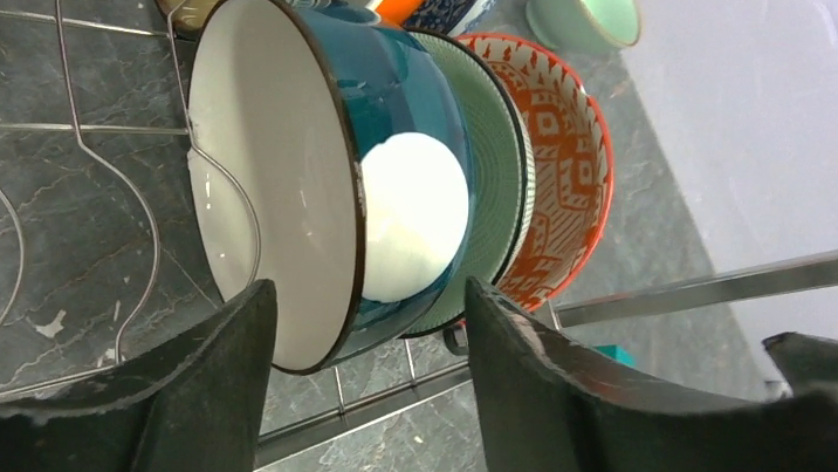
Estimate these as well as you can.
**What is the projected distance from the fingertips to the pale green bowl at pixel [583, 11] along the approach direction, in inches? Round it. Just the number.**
12

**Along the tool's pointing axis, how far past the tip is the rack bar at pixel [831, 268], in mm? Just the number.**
20

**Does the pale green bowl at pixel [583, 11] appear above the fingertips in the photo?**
yes

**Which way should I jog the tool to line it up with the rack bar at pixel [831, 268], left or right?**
right

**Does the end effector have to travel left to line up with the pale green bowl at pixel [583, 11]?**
no

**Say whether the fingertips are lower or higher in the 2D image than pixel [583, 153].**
lower

